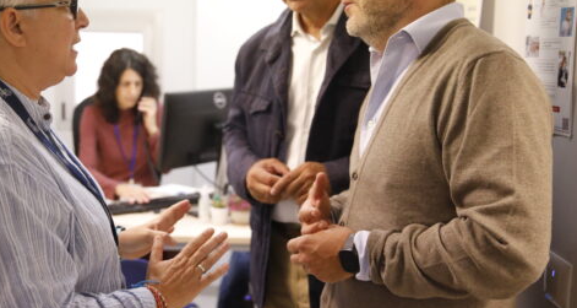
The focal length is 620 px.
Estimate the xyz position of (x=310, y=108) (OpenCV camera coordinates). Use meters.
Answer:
(0.06, -0.14, 1.88)

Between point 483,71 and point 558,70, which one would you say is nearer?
point 483,71

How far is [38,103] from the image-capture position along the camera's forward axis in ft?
3.71

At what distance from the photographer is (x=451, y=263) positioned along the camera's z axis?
1089 mm

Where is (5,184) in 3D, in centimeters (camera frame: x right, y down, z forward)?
(-43, 5, 92)

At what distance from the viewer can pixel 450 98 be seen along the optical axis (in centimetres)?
112

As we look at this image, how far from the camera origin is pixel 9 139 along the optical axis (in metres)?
0.95

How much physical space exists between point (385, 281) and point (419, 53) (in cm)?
45

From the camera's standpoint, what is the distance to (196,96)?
274 cm

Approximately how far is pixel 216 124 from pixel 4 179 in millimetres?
1905

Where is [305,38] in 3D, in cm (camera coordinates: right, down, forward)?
(5, -36, 192)

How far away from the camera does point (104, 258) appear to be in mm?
1101

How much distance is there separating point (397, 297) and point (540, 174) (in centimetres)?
37

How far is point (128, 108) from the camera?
3295 millimetres

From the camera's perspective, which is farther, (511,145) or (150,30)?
(150,30)

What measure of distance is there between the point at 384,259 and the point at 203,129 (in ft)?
5.69

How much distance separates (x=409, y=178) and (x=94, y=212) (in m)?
0.58

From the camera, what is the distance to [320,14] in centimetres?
189

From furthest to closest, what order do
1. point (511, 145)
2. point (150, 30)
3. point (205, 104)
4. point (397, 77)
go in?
1. point (150, 30)
2. point (205, 104)
3. point (397, 77)
4. point (511, 145)

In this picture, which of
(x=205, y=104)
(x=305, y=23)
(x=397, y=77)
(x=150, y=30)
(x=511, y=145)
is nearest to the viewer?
(x=511, y=145)

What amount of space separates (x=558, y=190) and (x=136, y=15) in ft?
11.9

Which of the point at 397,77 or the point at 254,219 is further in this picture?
the point at 254,219

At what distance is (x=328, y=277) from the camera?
1288 mm
